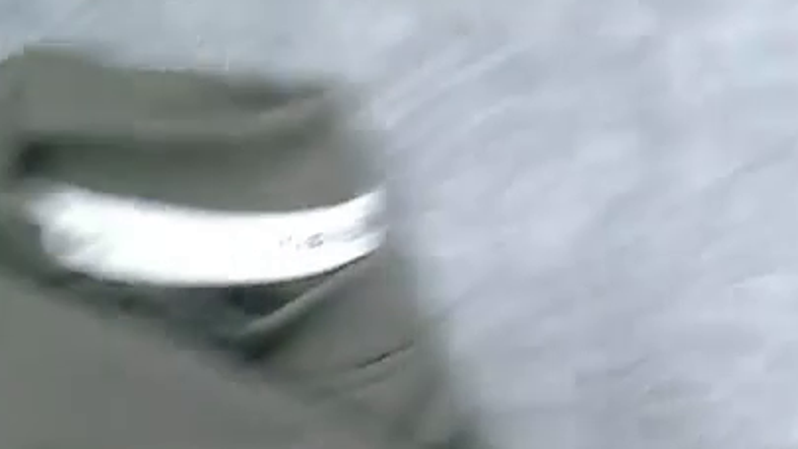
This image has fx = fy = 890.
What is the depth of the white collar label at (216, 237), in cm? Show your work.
Physical size ≈ 5.7 cm
Edges: (40, 235), (382, 239)
Apparent size = sqrt((382 - 40)^2 + (239 - 235)^2) = 342 px
Depth = focal length * physical size / apparent size = 890 * 5.7 / 342 = 14.8 cm
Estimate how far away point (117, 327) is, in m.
0.15
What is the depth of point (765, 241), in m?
0.20
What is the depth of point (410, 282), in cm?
17.2
